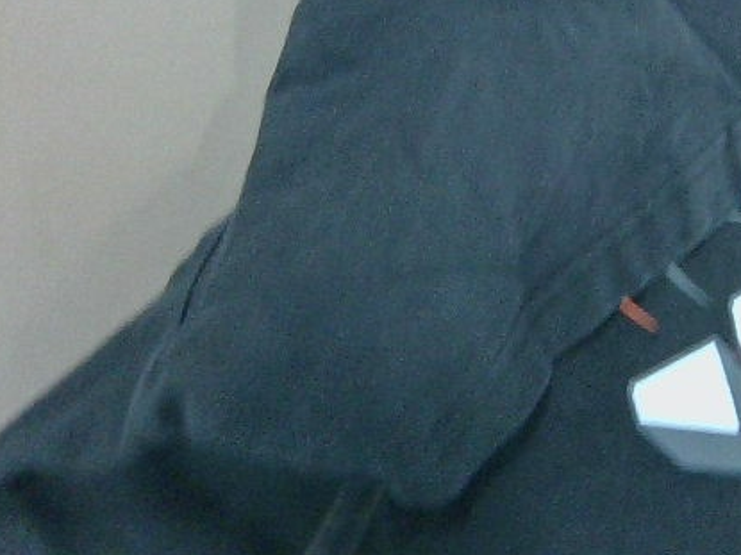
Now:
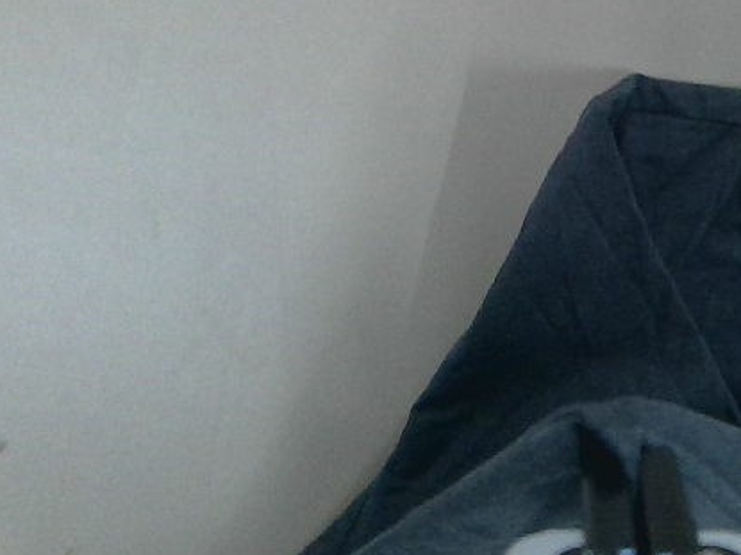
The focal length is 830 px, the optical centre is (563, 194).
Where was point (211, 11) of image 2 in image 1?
out of view
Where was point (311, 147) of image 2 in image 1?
out of view
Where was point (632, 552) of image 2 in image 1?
on the gripper
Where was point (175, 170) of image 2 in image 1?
out of view
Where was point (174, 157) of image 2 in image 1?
out of view
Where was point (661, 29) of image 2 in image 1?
out of view
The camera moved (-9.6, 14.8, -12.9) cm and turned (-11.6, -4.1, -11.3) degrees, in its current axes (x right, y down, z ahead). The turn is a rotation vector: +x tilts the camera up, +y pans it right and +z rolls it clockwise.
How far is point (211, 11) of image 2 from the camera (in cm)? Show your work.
In image 1: out of view, so can't triangulate
Depth ≈ 32.3 cm
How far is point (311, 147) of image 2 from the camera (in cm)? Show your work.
In image 1: out of view, so can't triangulate
Depth ≈ 33.2 cm
